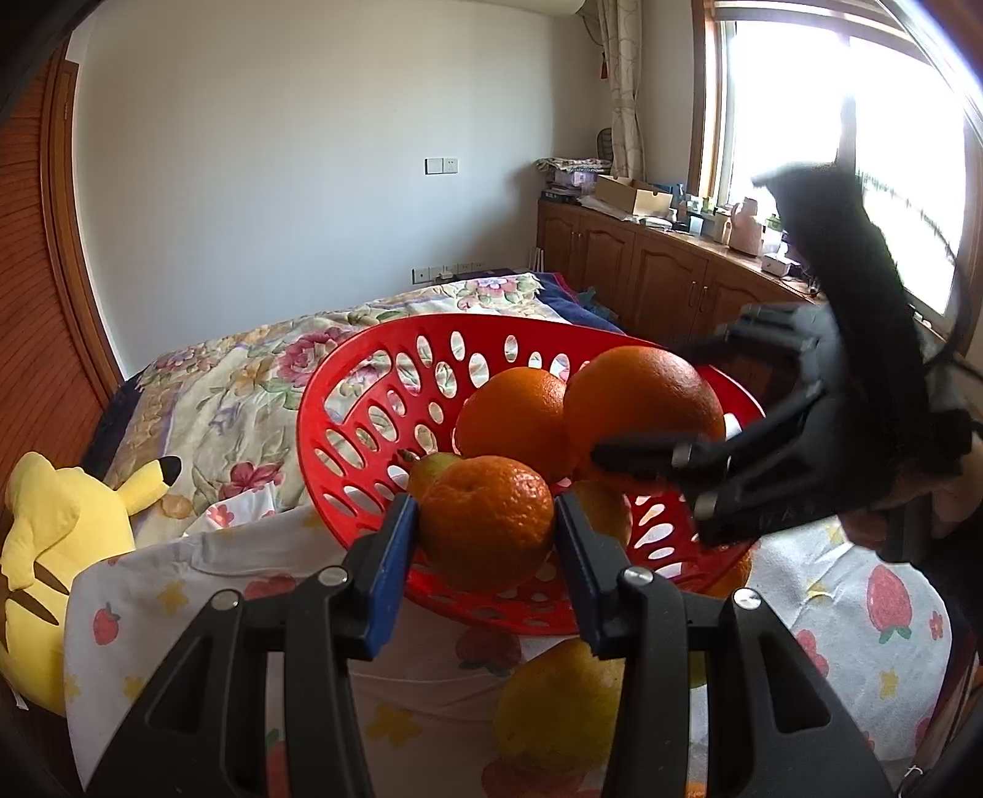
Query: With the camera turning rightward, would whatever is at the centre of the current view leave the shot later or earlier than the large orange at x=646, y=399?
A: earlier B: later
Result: A
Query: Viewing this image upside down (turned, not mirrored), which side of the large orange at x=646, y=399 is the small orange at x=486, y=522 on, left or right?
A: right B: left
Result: A
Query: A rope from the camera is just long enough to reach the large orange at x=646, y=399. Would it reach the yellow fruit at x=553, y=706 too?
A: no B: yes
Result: B
